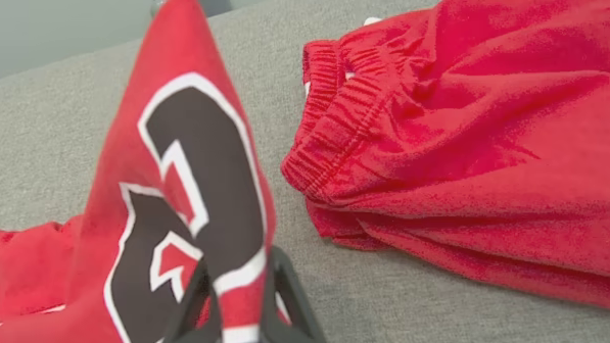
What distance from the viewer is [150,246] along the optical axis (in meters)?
0.119

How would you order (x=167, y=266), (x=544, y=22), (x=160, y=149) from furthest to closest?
(x=544, y=22) → (x=167, y=266) → (x=160, y=149)

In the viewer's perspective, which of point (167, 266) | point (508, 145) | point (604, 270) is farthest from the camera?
point (508, 145)

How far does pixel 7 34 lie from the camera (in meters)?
0.653

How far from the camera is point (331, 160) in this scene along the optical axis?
7.64 inches

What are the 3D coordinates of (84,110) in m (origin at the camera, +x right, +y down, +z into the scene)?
(-0.146, -0.041, 0.322)

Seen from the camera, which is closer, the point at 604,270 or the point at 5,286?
the point at 604,270

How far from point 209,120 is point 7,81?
376 millimetres

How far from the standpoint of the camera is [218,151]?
0.280 feet

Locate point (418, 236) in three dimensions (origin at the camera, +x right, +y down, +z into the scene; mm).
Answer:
(43, 25, 199)

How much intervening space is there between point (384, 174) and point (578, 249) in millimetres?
64

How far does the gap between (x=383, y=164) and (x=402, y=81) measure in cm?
5.2

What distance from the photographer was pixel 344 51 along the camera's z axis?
25.7 centimetres

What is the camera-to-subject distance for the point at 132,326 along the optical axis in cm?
11.4

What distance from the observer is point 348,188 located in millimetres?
190

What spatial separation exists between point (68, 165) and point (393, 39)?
0.193 meters

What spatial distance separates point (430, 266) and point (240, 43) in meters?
0.195

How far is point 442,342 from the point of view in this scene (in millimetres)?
191

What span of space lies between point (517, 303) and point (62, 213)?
0.223 m

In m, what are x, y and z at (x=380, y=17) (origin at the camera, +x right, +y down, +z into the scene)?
(0.044, -0.091, 0.319)

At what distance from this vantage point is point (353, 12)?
32.9 centimetres

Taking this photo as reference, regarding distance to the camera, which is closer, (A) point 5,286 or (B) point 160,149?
(B) point 160,149

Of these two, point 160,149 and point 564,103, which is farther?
point 564,103
